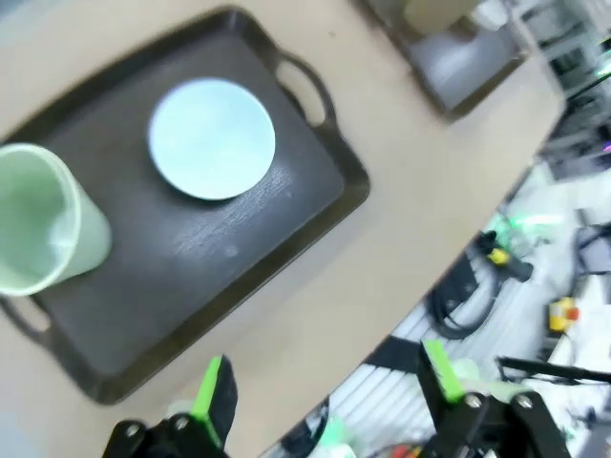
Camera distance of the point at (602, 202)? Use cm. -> Around 56.9cm.
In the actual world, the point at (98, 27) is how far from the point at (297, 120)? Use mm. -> Around 274mm.
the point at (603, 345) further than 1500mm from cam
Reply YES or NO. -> NO.
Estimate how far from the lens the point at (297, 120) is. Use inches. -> Around 15.1in.
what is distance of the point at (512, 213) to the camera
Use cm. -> Around 76.2cm.
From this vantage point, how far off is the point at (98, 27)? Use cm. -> Around 28.8cm.
